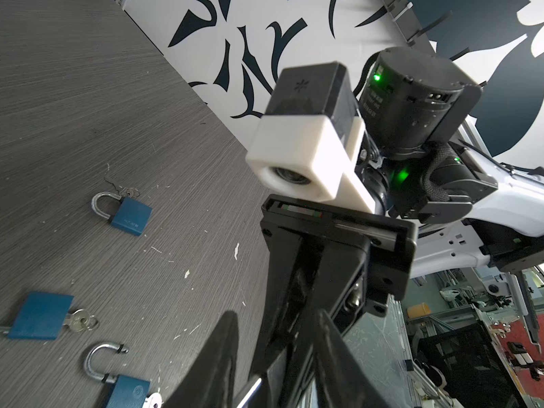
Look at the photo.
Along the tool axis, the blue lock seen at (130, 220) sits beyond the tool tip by 20.6 cm.
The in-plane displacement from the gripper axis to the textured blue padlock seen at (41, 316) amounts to 21.7 cm left and 10.5 cm down.
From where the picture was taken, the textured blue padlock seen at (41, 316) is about 21.6 cm away.
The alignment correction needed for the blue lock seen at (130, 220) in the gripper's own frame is 19.3 cm left and 8.1 cm down.
